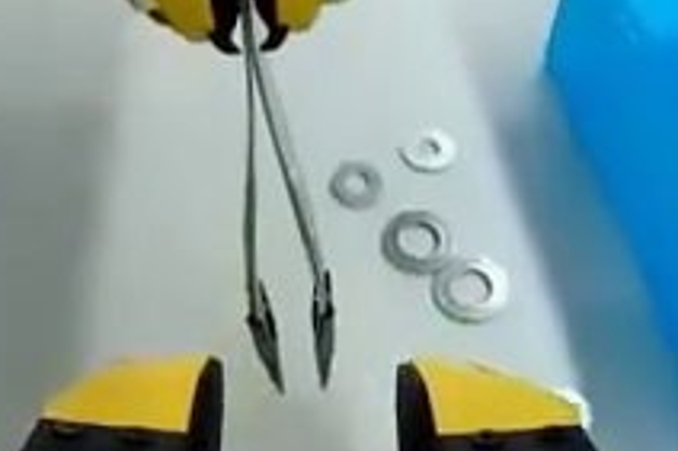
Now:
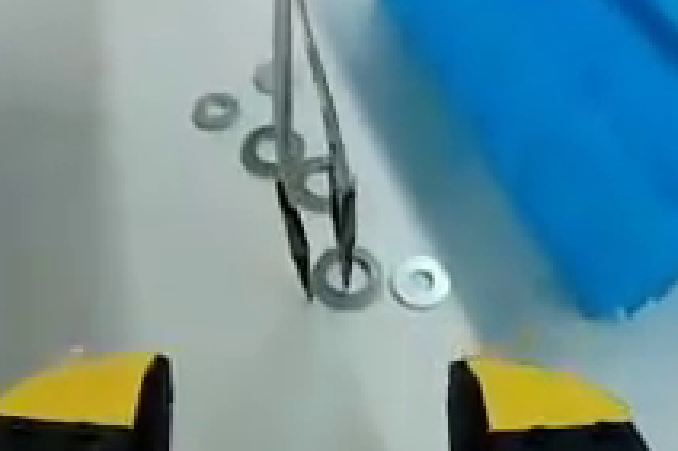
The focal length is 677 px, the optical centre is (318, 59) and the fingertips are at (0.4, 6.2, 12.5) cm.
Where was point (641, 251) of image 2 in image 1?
out of view
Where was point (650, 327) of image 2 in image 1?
out of view
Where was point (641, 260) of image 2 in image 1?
out of view
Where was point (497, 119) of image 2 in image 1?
[654, 237]
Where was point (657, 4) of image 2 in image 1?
out of view
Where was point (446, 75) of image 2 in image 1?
[607, 175]
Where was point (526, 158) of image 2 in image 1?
out of view
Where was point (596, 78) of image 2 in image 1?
out of view
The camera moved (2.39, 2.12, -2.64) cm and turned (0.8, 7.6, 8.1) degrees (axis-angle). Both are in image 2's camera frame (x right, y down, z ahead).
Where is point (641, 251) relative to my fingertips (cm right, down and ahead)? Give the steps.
In image 1: out of view, so can't triangulate
Depth ≈ 13.2 cm
Right of the camera ≈ 7.1 cm
Down from the camera ≈ 4.2 cm
Offset = (right, down, depth) - fingertips = (7.1, 4.2, 13.2) - (0.4, 6.2, 12.5) = (6.7, -2.0, 0.7) cm
Between the fingers? no
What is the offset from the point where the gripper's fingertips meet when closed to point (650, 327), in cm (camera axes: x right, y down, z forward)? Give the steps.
In image 1: out of view, so can't triangulate
Depth ≈ 15.9 cm
Right of the camera ≈ 9.1 cm
Down from the camera ≈ 7.4 cm
Offset = (right, down, depth) - fingertips = (9.1, 7.4, 15.9) - (0.4, 6.2, 12.5) = (8.7, 1.2, 3.4) cm
Between the fingers? no
